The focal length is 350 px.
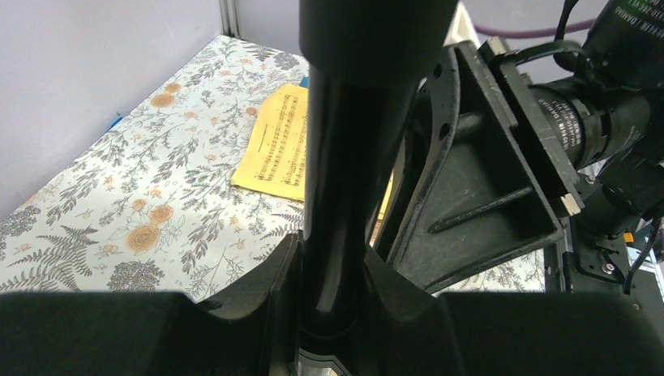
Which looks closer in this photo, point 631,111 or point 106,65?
point 631,111

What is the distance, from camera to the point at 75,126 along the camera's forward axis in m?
0.525

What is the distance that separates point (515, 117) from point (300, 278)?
0.127 meters

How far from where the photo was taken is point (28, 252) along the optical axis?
430mm

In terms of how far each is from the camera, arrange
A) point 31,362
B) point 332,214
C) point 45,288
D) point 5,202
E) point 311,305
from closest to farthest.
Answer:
point 31,362
point 332,214
point 311,305
point 45,288
point 5,202

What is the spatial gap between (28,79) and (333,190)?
55.3cm

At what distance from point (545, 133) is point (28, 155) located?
598mm

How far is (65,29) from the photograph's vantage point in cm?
47.0

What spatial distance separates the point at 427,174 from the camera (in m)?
0.155

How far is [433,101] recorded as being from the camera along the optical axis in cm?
17.2

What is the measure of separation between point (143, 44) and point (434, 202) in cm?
63.8

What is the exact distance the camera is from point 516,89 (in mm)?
163

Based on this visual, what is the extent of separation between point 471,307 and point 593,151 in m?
0.207

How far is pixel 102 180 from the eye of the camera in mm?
510

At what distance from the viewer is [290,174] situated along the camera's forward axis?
544mm

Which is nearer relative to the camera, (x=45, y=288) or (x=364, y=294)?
(x=364, y=294)

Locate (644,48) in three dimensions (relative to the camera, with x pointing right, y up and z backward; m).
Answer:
(0.152, 0.068, -0.170)

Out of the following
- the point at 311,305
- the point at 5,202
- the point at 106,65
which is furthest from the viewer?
the point at 106,65

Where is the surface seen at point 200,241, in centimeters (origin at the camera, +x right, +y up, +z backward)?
(-17.4, -7.1, -46.0)

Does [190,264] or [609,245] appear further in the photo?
[609,245]

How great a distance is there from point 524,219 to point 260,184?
419 millimetres

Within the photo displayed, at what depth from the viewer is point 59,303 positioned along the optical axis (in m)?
0.033

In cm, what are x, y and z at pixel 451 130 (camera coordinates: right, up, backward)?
(5.3, 2.5, -15.6)
